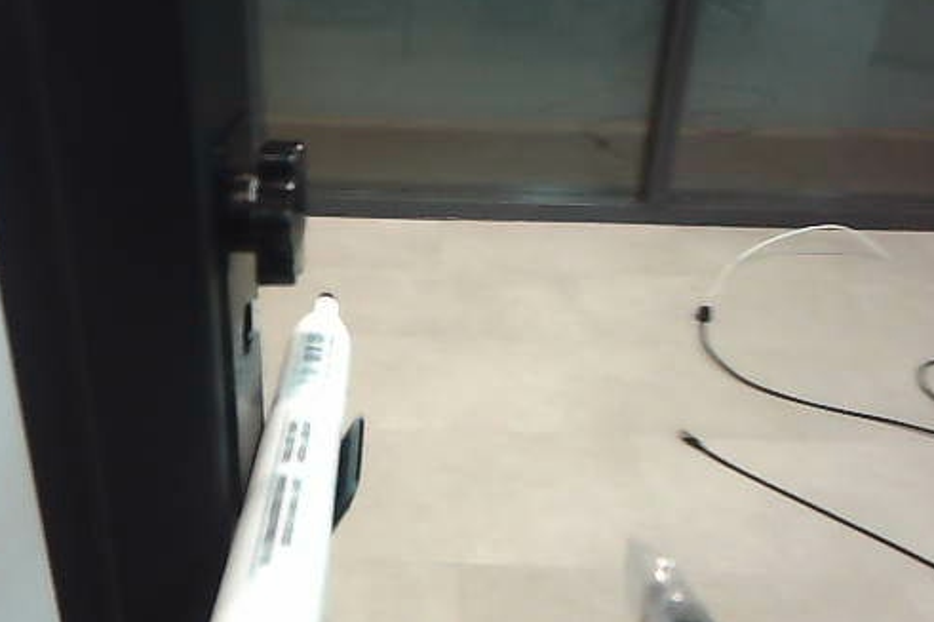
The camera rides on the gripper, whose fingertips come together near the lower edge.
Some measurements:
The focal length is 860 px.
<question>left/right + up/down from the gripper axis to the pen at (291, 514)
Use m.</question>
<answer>Go 0.005 m to the left and 0.021 m down.</answer>
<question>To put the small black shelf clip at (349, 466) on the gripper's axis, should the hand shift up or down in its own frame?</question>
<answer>It's down.</answer>
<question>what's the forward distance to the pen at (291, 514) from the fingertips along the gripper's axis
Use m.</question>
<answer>About 0.031 m, forward only.</answer>
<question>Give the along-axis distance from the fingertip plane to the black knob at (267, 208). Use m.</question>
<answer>0.047 m more.</answer>
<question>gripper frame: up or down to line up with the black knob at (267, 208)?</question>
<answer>You'd move up.</answer>
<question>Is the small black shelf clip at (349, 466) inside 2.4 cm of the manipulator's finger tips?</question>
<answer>No.</answer>
